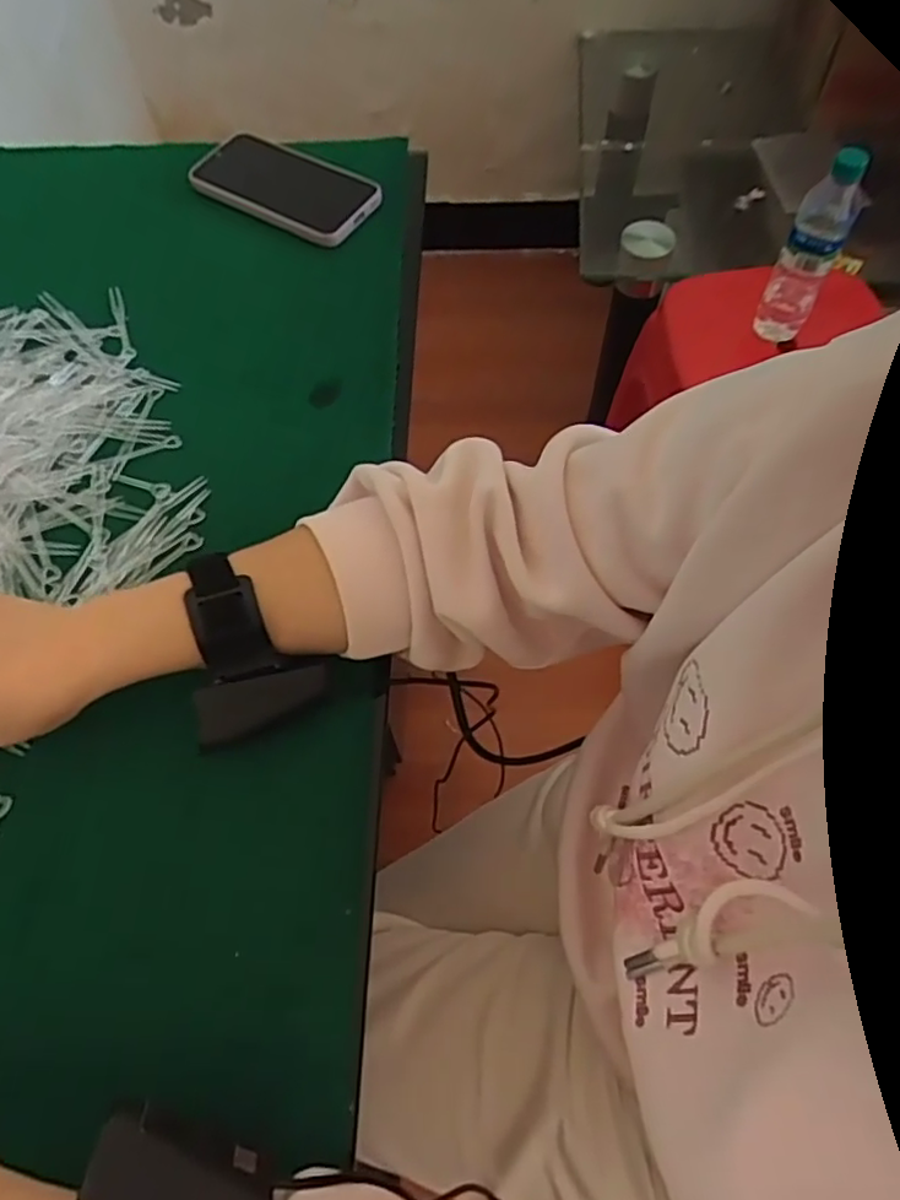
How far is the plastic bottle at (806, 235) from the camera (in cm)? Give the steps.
Edges: (860, 147), (764, 341)
Real size ≈ 25.0 cm
Apparent size = √((860 − 764)² + (341 − 147)²) = 216 px
Focal length ≈ 750 px
Depth = focal length × real size / apparent size = 750 × 25.0 / 216 = 86.8 cm
